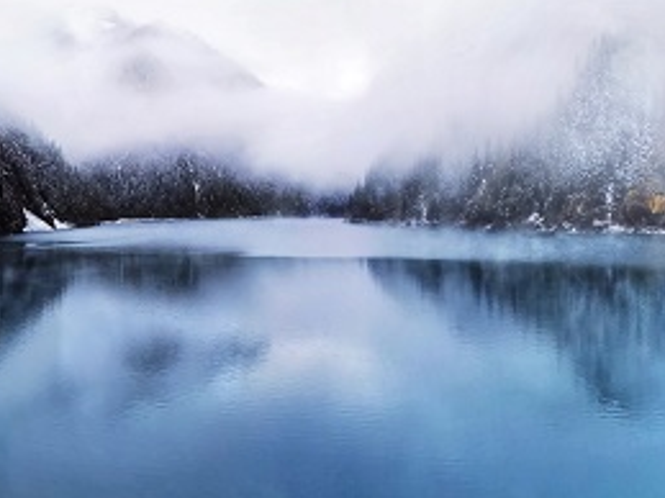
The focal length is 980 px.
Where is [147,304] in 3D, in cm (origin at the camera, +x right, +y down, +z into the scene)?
(-1442, 442, 7909)

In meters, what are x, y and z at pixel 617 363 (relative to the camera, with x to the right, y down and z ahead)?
(15.23, 6.09, 50.99)

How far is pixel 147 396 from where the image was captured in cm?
4494

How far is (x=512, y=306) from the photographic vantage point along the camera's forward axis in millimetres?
73898

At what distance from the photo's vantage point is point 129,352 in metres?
56.5

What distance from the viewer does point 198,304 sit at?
78.8 metres

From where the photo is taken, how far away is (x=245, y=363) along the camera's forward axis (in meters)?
52.1

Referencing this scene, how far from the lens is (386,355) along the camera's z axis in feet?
177

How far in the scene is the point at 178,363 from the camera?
53235 mm

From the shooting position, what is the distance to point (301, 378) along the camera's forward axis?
158 feet

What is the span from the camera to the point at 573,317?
6782cm

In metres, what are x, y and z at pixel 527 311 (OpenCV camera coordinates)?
(14.39, 4.62, 70.83)
